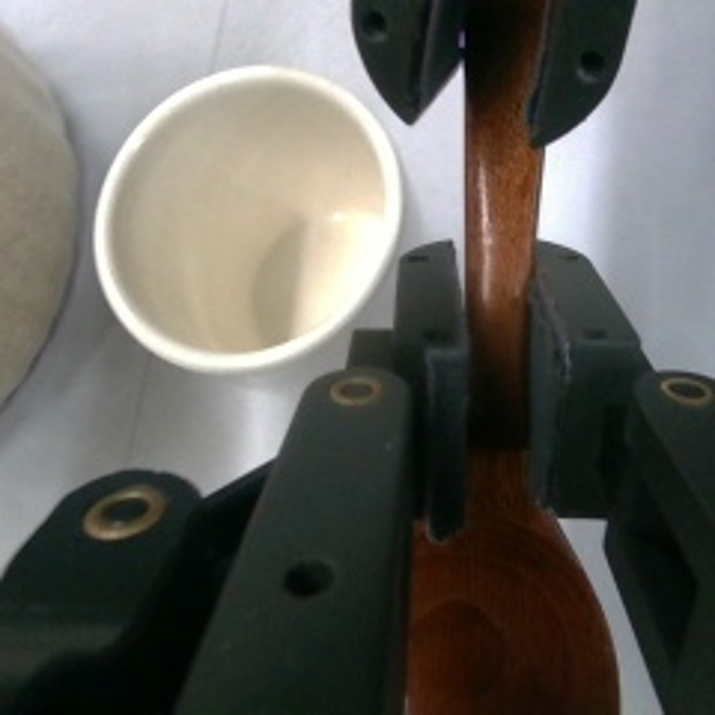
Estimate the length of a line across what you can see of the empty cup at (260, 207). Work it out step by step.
Real size ≈ 6.2 cm
Edges: (133, 335), (362, 106)
Size in pixels = √((362 − 133)² + (335 − 106)²) = 324 px
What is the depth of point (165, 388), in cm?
19.7
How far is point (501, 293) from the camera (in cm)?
8.8
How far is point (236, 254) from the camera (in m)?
0.17
